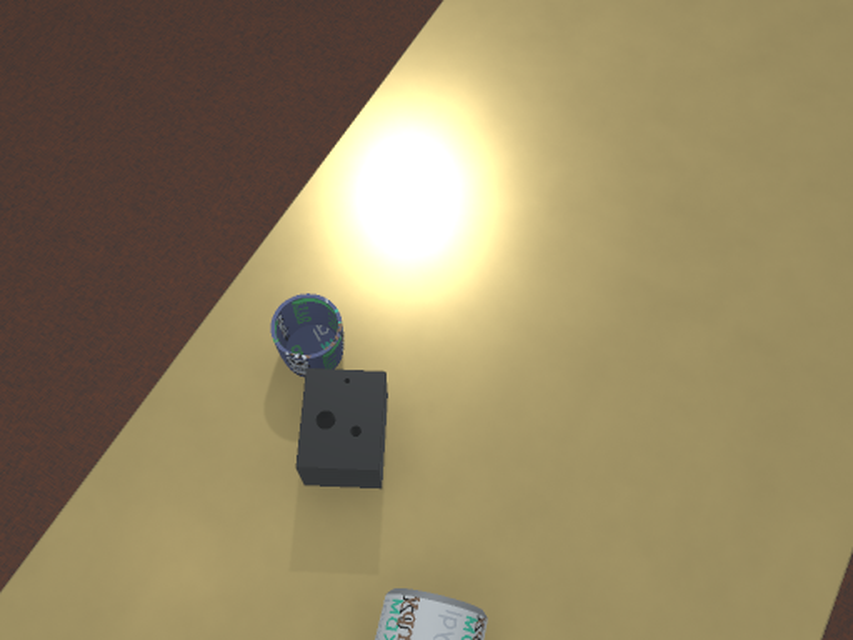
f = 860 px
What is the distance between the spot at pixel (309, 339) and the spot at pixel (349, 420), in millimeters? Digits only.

112

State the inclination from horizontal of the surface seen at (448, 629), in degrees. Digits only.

18

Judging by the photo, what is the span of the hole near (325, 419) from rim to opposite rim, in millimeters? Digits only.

15

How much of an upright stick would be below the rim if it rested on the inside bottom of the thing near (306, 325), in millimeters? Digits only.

49

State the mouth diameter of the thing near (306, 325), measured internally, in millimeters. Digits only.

51

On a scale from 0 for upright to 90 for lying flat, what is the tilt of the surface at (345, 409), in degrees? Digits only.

90

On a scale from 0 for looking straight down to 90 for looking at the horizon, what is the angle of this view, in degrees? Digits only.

24

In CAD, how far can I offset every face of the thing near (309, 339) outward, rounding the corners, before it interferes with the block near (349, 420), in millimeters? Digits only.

9

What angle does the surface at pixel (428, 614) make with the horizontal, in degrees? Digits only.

6

